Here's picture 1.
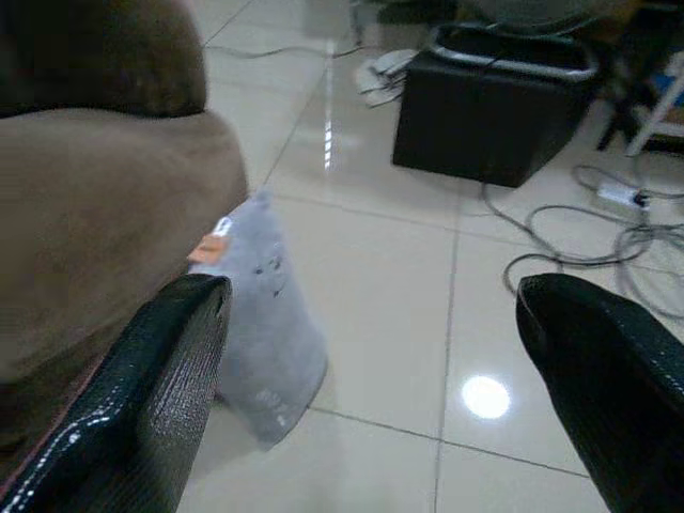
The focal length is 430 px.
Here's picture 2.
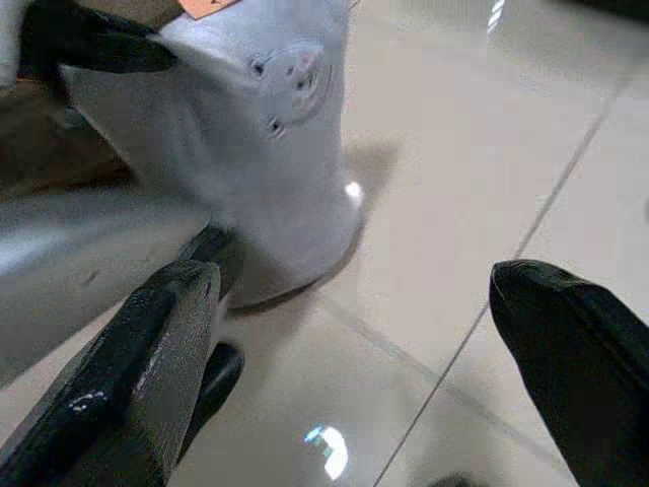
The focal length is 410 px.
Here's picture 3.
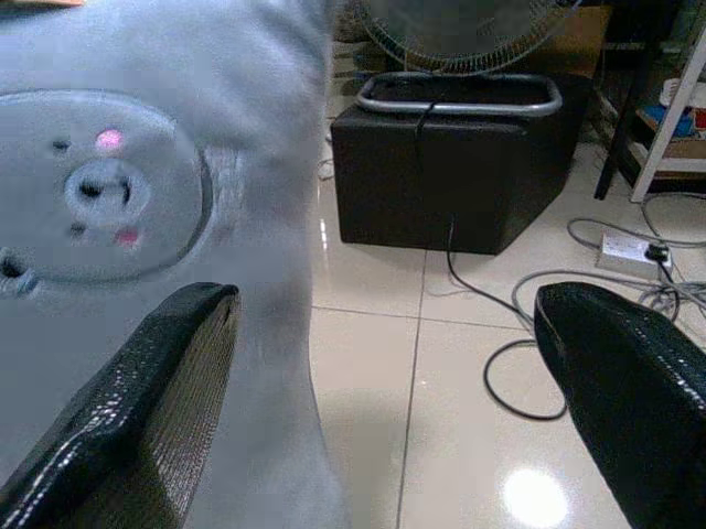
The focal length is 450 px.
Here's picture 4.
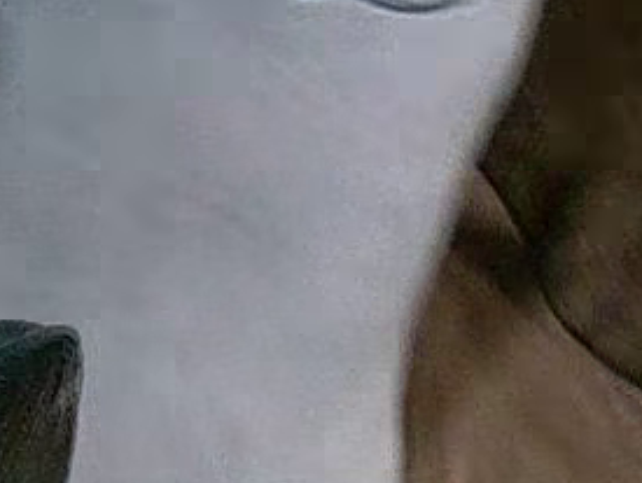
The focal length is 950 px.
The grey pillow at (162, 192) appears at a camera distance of 29.2 cm.
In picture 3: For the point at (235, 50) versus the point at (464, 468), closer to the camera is the point at (235, 50).
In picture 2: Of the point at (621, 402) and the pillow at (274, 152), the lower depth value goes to the point at (621, 402).
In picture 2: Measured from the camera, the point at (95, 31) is 26.6 cm away.
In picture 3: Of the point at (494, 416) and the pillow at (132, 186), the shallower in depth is the pillow at (132, 186).
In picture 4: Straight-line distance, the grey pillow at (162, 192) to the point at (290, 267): 5.0 cm.
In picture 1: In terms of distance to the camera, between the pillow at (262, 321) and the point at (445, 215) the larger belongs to the point at (445, 215).
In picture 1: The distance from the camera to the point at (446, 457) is 77.9 cm.
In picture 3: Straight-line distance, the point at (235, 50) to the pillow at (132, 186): 6.7 cm.
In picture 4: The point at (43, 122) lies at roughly 28.0 cm from the camera.
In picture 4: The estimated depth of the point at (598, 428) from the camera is 49.2 cm.
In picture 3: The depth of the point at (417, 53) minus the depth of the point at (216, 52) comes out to 71.2 cm.
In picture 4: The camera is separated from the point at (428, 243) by 33.5 cm.
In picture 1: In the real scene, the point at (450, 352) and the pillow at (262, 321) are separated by 46.7 cm, point to point.
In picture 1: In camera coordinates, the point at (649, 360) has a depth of 6.3 cm.
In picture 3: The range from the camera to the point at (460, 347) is 83.6 cm.
